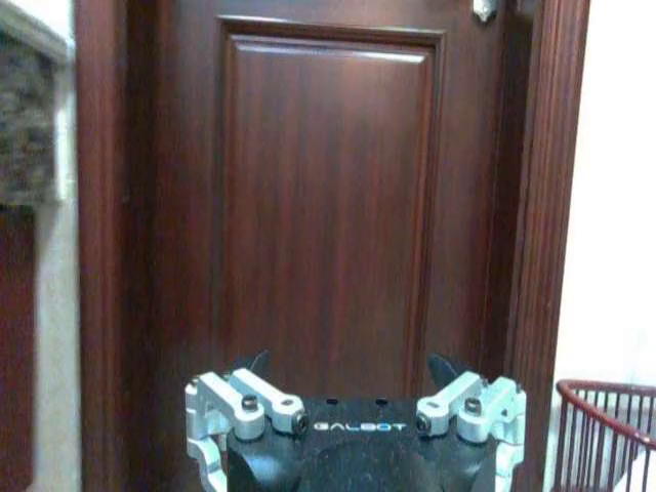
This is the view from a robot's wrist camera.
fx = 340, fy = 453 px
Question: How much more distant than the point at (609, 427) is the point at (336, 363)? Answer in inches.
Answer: 9.5 in

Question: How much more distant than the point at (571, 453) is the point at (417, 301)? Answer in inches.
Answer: 6.9 in

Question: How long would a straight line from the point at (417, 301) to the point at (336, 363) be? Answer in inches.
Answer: 7.5 in

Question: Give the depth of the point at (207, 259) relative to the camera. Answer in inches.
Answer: 26.2 in

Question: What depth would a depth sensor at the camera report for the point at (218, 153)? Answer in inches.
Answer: 25.6 in

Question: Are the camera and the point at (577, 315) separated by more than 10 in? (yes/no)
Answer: yes

